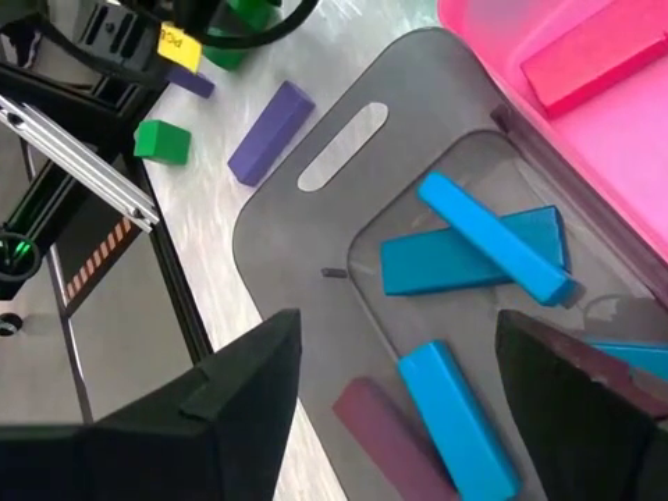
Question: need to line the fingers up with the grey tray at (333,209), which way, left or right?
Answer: In this image, the grey tray at (333,209) sits on the gripper's left.

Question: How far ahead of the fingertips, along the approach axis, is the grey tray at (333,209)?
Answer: For the fingertips to be even with the grey tray at (333,209), the arm must advance 0.161 meters.

